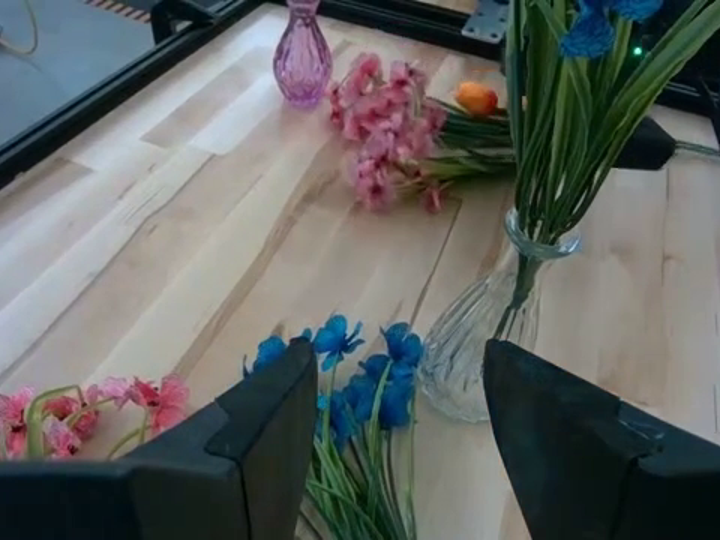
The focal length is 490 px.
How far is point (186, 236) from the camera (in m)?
0.391
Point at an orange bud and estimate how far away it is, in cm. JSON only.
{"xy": [477, 98], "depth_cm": 48.6}
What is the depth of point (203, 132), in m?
0.477
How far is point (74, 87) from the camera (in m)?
2.033
